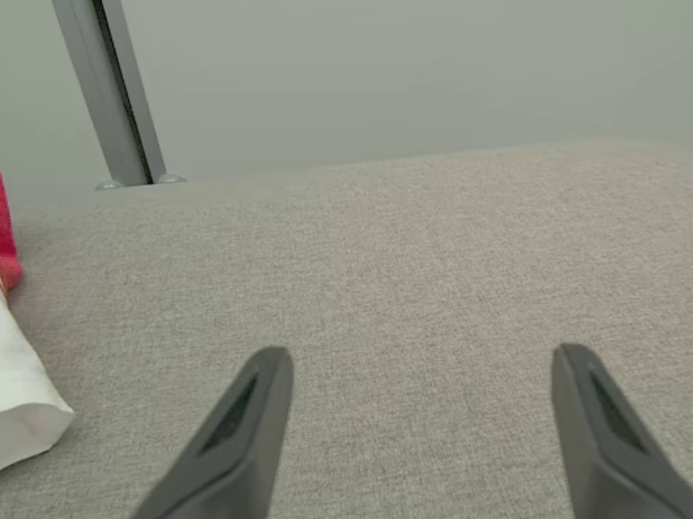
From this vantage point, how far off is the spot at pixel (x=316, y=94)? 772 millimeters
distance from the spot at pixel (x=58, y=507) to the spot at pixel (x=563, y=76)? 744 millimeters
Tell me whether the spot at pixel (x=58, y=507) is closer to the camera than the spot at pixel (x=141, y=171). yes
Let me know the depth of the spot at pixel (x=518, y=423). 229 millimeters
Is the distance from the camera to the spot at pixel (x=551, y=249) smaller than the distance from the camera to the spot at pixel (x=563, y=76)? yes
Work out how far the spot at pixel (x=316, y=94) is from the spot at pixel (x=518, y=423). 607 millimeters
